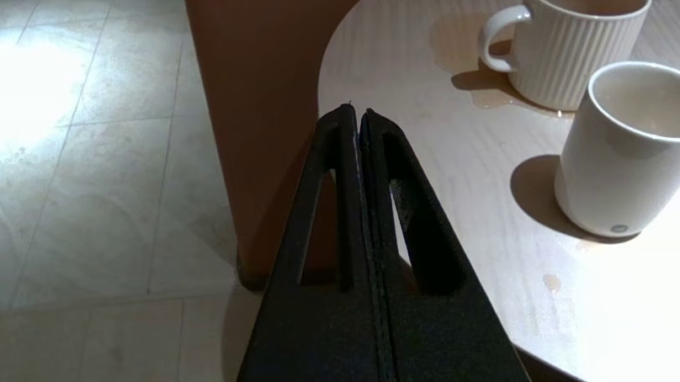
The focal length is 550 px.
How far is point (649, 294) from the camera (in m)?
0.353
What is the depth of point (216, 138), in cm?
95.4
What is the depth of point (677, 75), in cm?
35.3
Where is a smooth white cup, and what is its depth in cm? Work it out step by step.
Pixel: (650, 117)
Endpoints: (591, 232), (673, 68)
Span in the image = √((673 - 591)² + (232 - 68)²) = 183 px
Physical span ≈ 12.1 cm
Depth = focal length × physical span / span in the image = 550 × 12.1 / 183 = 36.4 cm
